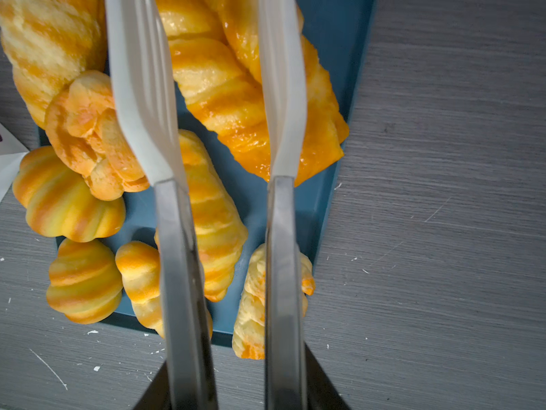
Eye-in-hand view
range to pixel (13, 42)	13 centimeters
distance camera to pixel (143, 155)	6 centimeters
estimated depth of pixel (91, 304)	20 centimeters
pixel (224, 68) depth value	16 centimeters
